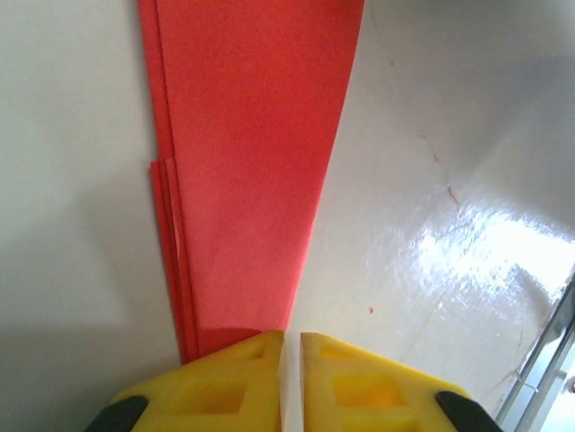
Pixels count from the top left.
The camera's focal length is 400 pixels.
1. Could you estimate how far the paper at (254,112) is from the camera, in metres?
The depth is 0.080 metres.
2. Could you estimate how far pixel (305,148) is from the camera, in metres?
The depth is 0.090 metres.
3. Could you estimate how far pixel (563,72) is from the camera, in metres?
The depth is 0.174 metres.
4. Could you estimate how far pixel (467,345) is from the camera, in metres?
The depth is 0.160 metres.
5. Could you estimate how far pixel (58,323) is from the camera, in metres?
The depth is 0.065 metres.
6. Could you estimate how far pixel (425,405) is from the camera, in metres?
The depth is 0.061 metres.
